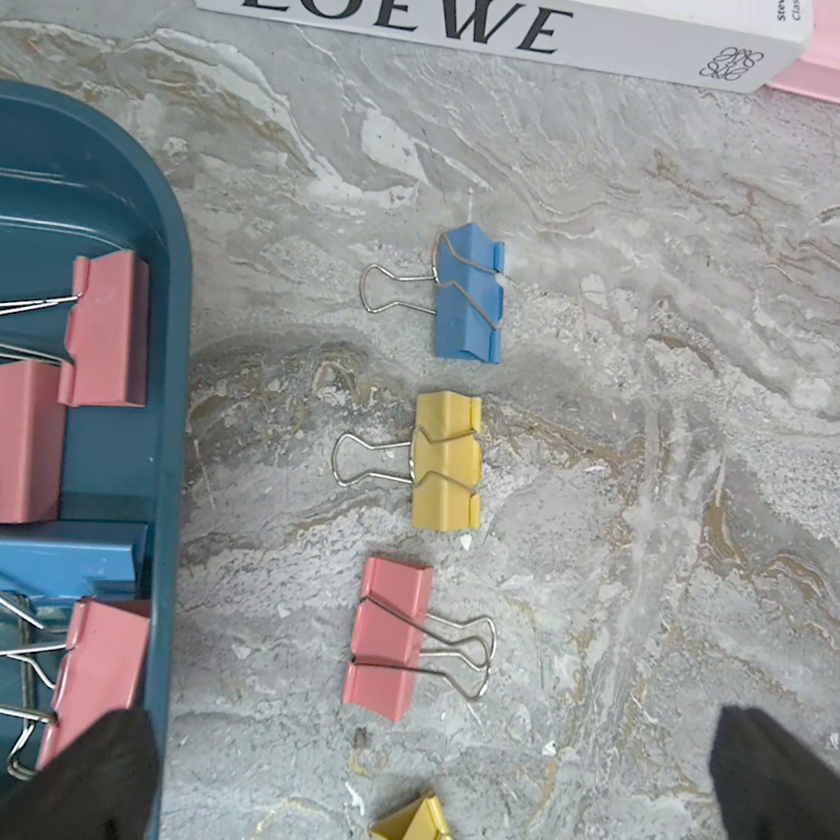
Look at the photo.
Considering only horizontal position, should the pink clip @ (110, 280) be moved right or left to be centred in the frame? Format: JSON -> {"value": "right"}
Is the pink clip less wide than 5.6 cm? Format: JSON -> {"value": true}
